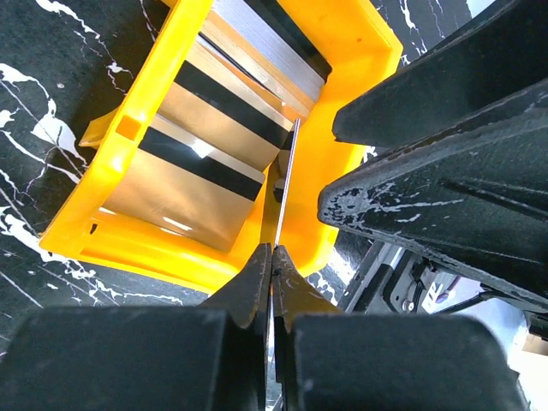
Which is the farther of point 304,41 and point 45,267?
point 304,41

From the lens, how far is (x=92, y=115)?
0.17 metres

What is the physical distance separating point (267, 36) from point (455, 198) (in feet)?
0.48

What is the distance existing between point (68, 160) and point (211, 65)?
87 mm

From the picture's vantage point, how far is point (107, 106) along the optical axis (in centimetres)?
17.5

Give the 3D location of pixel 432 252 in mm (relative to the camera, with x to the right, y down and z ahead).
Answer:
(46, 13, 98)

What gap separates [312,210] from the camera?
0.19 m

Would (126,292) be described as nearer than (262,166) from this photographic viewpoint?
Yes

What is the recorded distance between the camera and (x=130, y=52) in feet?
0.59

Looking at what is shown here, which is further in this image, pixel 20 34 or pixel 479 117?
pixel 20 34

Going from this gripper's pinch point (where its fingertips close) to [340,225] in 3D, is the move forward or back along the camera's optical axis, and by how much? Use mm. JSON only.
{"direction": "back", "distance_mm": 45}

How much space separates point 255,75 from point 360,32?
2.54 inches

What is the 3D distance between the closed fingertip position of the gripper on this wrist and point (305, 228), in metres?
0.04

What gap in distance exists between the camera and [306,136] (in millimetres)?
211

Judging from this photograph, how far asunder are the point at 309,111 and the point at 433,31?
9.65 inches

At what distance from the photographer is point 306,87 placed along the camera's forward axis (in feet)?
0.69

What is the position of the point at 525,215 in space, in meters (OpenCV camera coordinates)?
(0.063, 0.002, 0.084)

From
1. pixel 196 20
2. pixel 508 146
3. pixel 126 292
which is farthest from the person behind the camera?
pixel 126 292

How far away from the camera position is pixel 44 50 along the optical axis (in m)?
0.16

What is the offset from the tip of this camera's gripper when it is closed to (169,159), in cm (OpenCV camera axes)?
(-5.6, -4.6, 3.2)

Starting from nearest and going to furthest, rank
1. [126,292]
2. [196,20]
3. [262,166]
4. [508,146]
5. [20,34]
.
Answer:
1. [508,146]
2. [196,20]
3. [20,34]
4. [126,292]
5. [262,166]

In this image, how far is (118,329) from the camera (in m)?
0.03

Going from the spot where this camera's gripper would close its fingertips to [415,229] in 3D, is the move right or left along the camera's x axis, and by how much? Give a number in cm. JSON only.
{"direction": "right", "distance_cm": 4.3}

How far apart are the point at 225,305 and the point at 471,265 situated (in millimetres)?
69

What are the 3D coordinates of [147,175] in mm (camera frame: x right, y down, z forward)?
(-68, -17, 177)

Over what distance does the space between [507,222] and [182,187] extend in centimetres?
15.4

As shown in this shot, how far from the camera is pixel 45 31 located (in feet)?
0.51
